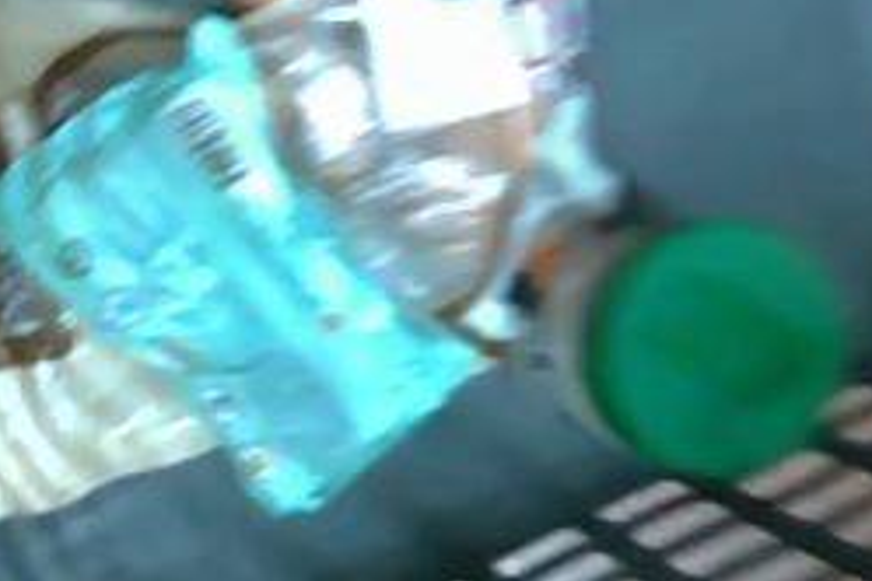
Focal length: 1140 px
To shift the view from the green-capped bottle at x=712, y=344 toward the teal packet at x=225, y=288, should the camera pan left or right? left
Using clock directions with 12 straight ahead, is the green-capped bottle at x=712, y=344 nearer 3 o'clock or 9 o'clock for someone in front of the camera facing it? 9 o'clock
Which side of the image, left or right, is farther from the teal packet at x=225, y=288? right
